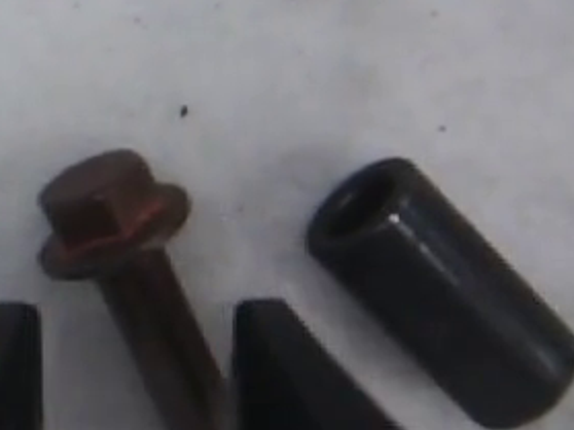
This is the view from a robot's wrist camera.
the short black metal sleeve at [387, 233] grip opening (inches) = 0.7
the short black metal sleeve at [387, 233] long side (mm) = 38
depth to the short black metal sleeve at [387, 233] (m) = 0.123
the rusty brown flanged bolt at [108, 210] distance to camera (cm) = 12.1
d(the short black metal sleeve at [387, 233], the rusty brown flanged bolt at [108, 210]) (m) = 0.034
